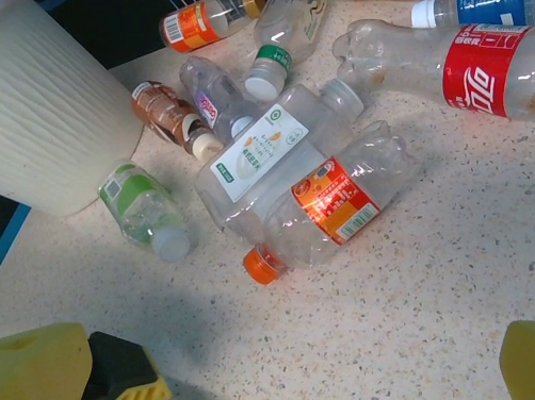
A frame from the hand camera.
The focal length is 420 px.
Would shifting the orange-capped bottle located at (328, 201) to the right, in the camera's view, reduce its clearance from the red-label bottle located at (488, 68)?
Yes
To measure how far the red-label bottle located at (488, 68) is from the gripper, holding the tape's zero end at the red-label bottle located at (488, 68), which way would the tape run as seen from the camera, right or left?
Left
